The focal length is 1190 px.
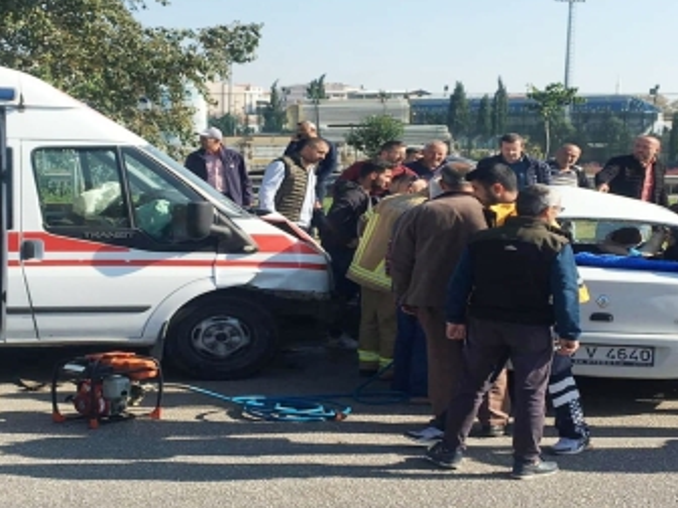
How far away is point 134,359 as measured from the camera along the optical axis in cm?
747

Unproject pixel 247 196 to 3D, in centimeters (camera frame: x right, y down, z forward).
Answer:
(-94, -59, 1213)

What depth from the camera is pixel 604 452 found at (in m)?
7.04

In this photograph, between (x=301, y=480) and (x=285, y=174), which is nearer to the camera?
(x=301, y=480)

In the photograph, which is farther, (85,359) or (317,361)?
(317,361)

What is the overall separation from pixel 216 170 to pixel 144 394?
3.92m

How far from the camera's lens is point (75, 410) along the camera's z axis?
7.61 meters

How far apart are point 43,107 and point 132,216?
982mm

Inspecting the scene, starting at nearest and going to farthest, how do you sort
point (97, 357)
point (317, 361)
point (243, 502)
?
point (243, 502)
point (97, 357)
point (317, 361)

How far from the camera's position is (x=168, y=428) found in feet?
24.0

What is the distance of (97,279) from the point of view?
27.3 ft

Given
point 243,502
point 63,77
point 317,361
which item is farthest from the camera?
point 63,77

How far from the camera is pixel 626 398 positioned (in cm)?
854

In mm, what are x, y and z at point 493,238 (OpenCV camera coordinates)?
(813, -80, 6321)

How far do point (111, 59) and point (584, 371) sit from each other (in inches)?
592

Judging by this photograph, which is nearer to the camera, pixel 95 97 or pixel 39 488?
pixel 39 488

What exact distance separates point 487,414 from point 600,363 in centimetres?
98

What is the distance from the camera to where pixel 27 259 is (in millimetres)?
8190

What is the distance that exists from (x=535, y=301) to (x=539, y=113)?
35773 mm

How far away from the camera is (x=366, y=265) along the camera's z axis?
27.9ft

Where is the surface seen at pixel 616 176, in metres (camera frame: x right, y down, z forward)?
(2.64, -0.74, 11.47)

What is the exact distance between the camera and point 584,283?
25.3 ft

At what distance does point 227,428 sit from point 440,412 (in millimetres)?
1329
